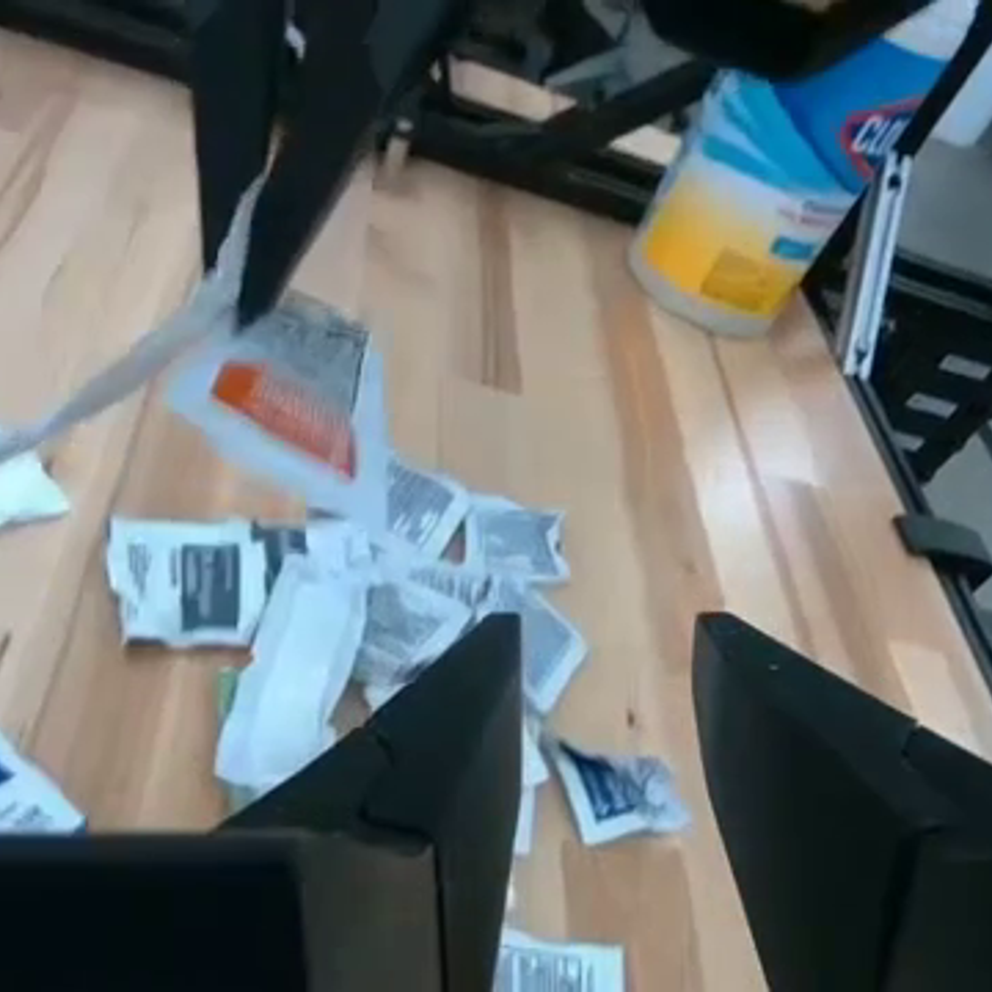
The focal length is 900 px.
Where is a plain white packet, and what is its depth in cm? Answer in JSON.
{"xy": [279, 734], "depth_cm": 27.8}
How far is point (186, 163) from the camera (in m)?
0.48
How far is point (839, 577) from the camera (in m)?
0.45
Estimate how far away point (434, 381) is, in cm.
43.6
